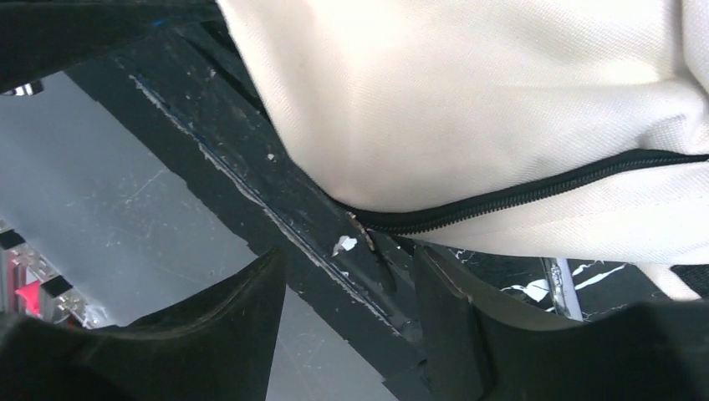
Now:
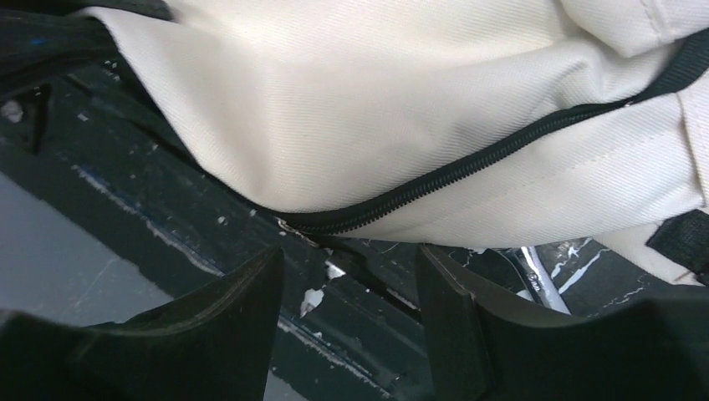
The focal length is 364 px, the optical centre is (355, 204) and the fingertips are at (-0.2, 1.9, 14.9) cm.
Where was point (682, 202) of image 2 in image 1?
out of view
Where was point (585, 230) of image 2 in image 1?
[626, 258]
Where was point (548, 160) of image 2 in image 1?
[614, 197]
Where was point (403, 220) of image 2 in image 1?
[463, 229]
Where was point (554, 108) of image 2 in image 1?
[636, 147]
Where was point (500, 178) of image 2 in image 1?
[563, 205]
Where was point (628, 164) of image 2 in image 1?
[689, 213]
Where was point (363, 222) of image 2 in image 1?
[427, 228]
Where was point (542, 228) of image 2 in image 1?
[588, 251]
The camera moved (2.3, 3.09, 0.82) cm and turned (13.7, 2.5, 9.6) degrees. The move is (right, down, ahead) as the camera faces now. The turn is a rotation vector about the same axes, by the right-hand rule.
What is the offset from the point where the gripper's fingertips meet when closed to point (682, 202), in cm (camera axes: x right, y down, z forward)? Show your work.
In image 1: out of view, so can't triangulate
Estimated depth ≈ 13.9 cm
Right of the camera ≈ 12.7 cm
Down from the camera ≈ -0.1 cm
From the fingertips = (right, down, depth) - fingertips = (12.7, -0.1, 13.9) - (-0.2, 1.9, 14.9) = (12.9, -2.0, -1.0) cm
Would the fingertips close on that exact spot? no
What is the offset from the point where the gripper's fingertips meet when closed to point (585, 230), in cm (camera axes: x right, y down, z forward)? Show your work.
In image 1: (626, 258)
Lens distortion: small
With the camera's turn undone = (626, 258) rotated by (-13.7, -2.5, -9.6) degrees = (627, 301)
Shift in y = 301 - 230 = 71 px
Pixels from centre = 301 - 204 = 97 px
Depth = (focal length * move down - pixels from centre * move ahead) / shift = (364 * 3.09 - 97 * 0.82) / 71 = (1124.76 - 79.54) / 71 = 1045.22 / 71 = 14.7 cm
Right of the camera ≈ 9.5 cm
Down from the camera ≈ 1.1 cm
From the fingertips = (right, down, depth) - fingertips = (9.5, 1.1, 14.7) - (-0.2, 1.9, 14.9) = (9.7, -0.8, -0.2) cm
Would the fingertips close on that exact spot? no
